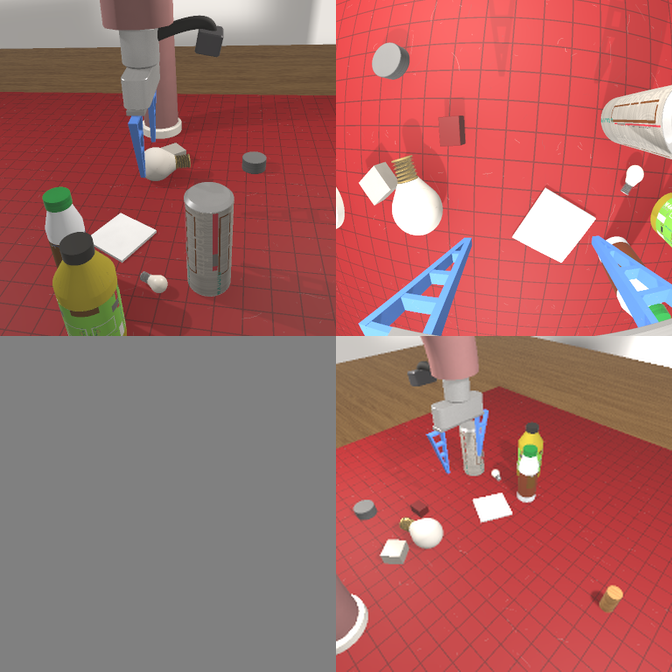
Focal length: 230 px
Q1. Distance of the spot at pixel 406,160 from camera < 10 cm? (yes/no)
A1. no

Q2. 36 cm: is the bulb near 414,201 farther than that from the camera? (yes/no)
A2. no

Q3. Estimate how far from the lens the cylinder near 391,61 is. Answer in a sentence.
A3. The camera sees the cylinder near 391,61 at a depth of 22.6 cm.

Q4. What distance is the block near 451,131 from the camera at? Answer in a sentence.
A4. From the viewpoint of this photo, the block near 451,131 is 23.7 cm away.

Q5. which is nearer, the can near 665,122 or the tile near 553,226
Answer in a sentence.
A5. Between the tile near 553,226 and the can near 665,122, the nearer to the camera turns out to be the can.

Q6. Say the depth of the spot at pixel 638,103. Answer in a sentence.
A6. The camera sees the spot at pixel 638,103 at a depth of 14.7 cm.

